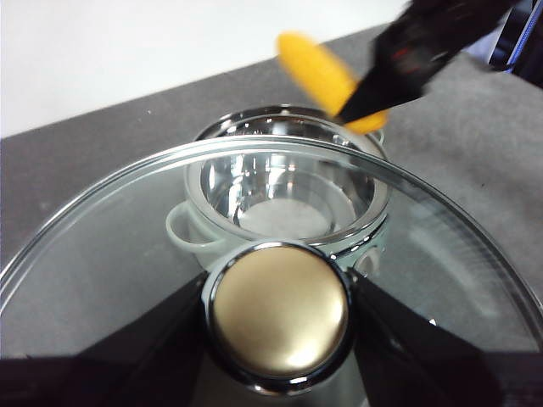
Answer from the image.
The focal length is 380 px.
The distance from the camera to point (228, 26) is 78 centimetres.
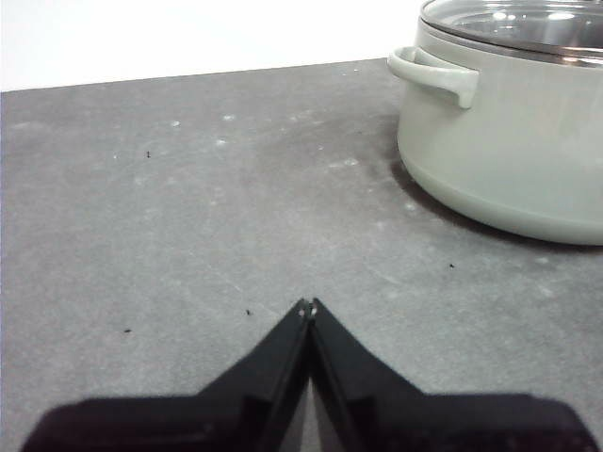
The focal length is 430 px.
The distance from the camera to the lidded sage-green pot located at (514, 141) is 27 centimetres.
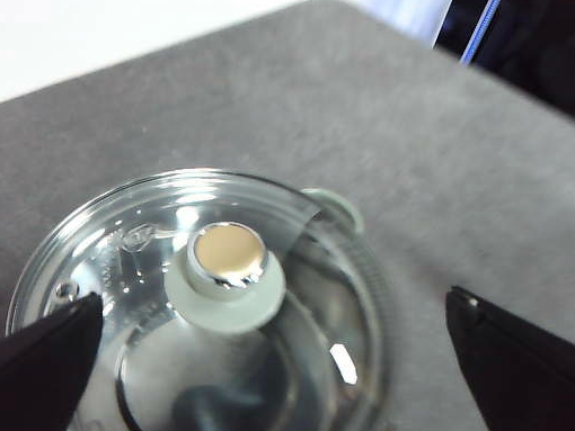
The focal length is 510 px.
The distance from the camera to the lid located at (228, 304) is 29 centimetres.
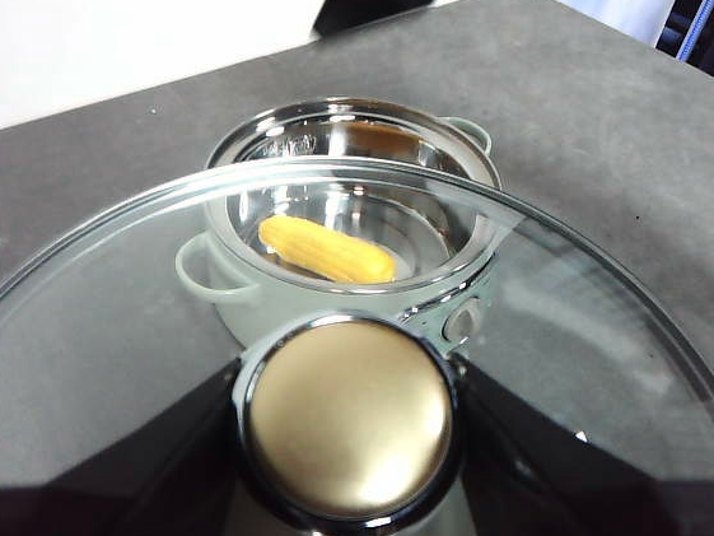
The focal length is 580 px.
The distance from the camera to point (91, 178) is 65 centimetres.
